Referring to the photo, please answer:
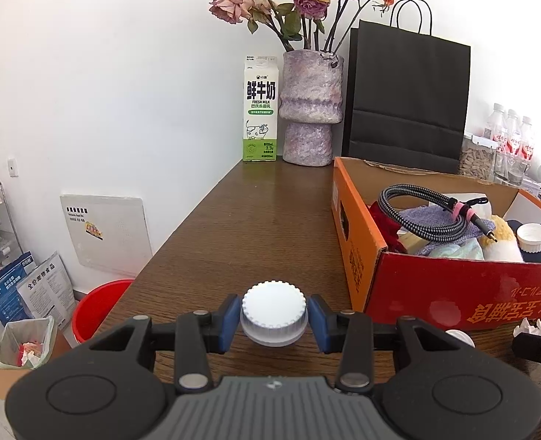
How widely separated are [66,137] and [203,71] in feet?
1.870

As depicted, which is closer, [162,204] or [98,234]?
[162,204]

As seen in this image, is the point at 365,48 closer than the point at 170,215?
Yes

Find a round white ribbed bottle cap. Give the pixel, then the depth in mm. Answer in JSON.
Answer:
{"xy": [274, 310], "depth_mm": 137}

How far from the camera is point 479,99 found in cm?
51.4

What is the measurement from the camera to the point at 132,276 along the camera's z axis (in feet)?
3.151

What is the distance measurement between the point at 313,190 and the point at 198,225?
20.3cm

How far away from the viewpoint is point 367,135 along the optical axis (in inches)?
20.34

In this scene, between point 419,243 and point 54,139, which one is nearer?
point 419,243

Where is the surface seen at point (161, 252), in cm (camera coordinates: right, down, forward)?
(-11.2, 3.3, 26.7)

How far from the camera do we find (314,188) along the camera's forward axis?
1.459ft

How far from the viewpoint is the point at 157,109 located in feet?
2.204

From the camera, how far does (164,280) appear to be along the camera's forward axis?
0.229 m

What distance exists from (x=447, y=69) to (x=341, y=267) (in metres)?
0.497

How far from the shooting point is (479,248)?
156 mm

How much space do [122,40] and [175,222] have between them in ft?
1.962

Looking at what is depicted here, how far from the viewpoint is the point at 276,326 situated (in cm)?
12.8

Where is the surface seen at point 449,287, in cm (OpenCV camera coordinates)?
(11.2, 4.1, 14.2)
